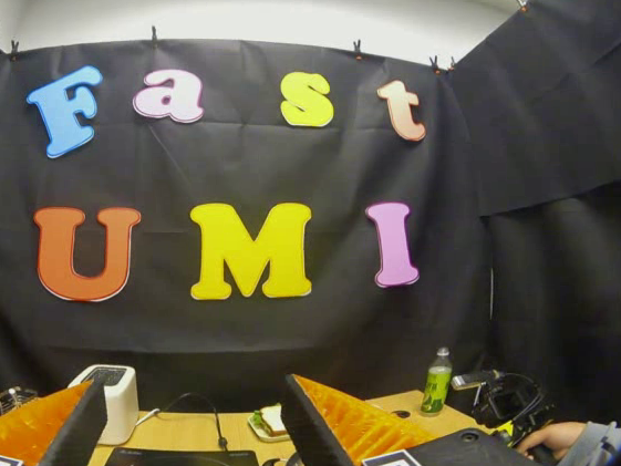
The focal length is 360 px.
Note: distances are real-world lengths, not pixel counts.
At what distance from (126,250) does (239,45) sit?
2.826 feet

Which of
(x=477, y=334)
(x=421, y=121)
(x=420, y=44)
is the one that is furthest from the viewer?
(x=420, y=44)

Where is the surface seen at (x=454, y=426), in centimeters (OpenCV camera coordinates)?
(36.3, 47.1, 63.7)

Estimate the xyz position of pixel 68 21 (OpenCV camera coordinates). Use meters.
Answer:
(-1.336, -1.510, 1.408)

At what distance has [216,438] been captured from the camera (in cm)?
62.8

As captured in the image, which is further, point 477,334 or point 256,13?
point 256,13

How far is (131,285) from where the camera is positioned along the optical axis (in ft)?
2.720

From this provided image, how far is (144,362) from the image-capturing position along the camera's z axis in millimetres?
802

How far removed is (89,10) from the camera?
1458 millimetres

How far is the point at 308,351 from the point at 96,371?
0.560 metres

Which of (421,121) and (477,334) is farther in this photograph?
(421,121)

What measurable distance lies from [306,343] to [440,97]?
1131mm

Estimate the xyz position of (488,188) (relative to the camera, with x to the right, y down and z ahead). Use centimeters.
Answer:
(64.0, -16.4, 112.6)

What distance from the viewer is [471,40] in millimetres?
1640

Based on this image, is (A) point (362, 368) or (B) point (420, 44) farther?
(B) point (420, 44)

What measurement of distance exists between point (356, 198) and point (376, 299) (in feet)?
1.100

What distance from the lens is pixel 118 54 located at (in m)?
0.904

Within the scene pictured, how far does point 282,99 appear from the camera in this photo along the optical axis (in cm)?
105.7

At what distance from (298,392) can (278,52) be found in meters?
1.230

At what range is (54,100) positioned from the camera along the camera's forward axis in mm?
814

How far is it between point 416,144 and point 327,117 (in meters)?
0.336

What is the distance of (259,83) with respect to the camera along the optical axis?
1042 mm

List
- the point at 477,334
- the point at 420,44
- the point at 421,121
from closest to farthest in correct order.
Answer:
1. the point at 477,334
2. the point at 421,121
3. the point at 420,44
